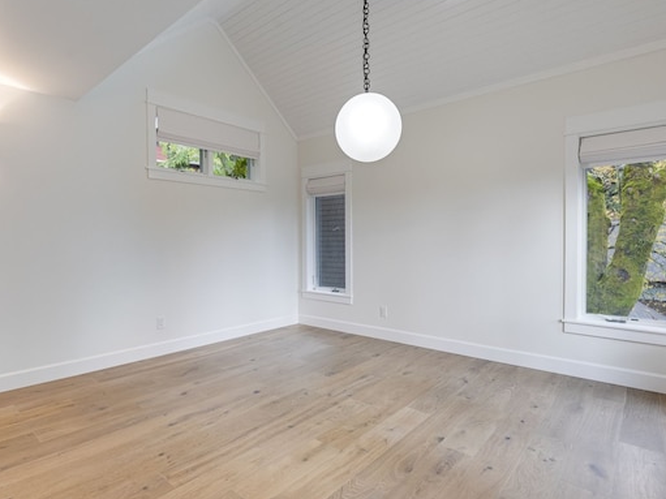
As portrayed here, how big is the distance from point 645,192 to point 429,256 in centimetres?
181

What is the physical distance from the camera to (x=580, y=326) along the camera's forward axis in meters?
3.40

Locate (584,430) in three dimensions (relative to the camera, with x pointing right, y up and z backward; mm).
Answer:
(1526, -1110, -2489)

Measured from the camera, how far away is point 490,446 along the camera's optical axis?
226 cm

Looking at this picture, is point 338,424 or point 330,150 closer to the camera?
point 338,424

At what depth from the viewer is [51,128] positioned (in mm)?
3020

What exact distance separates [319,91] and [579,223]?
2.97 m

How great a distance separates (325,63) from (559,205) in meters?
2.68

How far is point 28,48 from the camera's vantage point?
2.32 meters

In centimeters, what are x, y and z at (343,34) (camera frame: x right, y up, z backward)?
(9, 210, -375)

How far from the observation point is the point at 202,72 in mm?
4076

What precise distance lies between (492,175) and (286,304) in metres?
2.95

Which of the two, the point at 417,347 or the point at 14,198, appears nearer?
the point at 14,198

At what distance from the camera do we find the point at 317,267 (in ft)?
17.7

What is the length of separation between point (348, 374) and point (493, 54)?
310 centimetres

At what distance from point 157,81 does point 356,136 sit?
270 centimetres

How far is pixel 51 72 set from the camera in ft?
8.65

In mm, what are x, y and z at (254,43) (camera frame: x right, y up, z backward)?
(-889, 2308, -4225)

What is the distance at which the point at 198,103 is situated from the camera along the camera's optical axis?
4.05 m

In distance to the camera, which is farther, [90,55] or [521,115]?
[521,115]

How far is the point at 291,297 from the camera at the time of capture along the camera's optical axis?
5.26 meters

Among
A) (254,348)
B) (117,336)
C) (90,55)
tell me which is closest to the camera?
(90,55)

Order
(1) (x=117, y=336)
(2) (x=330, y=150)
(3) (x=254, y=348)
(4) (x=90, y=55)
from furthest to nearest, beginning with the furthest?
(2) (x=330, y=150) > (3) (x=254, y=348) > (1) (x=117, y=336) > (4) (x=90, y=55)
